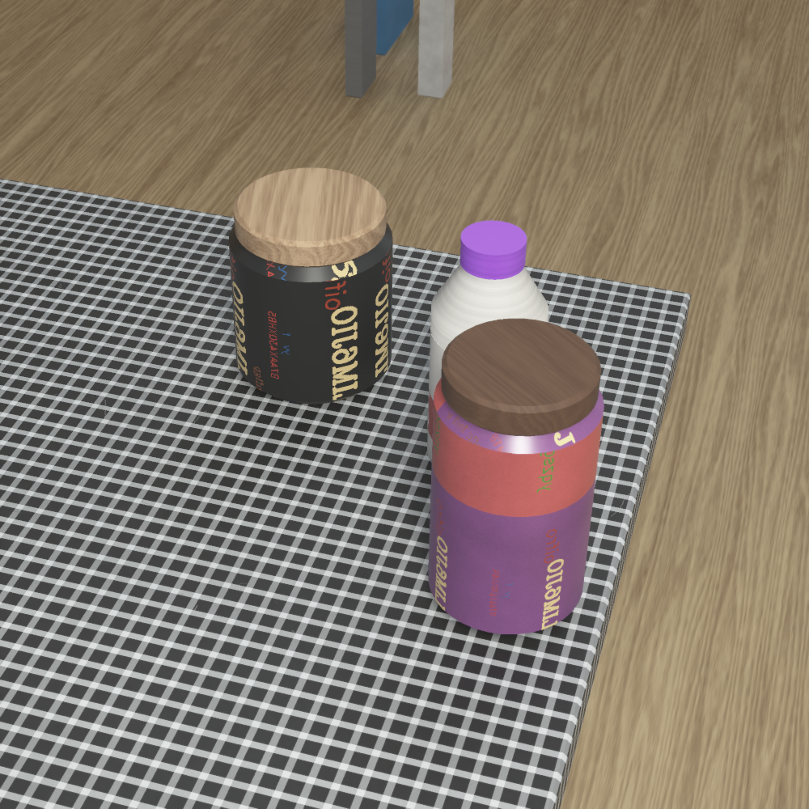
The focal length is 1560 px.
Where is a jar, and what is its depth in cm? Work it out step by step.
Position in the image: (513, 474)
Opposite edges: (509, 634), (522, 318)
Apparent size = √((522 - 509)² + (634 - 318)²) = 316 px
Actual size ≈ 13.7 cm
Distance = focal length × actual size / apparent size = 1560 × 13.7 / 316 = 67.6 cm
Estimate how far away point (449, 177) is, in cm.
264.5
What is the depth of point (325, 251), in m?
0.752
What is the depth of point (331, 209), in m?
0.774
